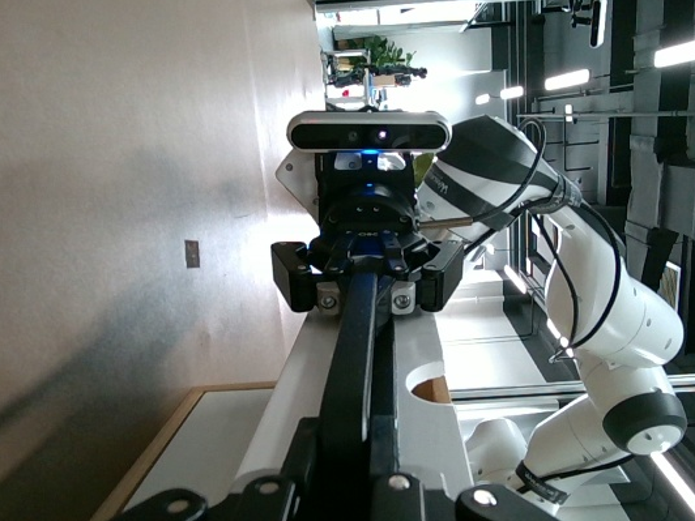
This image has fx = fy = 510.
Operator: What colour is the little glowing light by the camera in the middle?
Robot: The little light is blue.
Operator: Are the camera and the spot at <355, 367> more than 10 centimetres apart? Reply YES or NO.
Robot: YES
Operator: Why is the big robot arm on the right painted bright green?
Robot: It's actually white with dark bands.
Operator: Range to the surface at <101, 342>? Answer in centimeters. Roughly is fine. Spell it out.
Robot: Thirty centimetres
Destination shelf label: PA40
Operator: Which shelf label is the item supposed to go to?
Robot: PA40
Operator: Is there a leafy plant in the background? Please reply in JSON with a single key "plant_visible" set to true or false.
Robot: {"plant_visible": true}
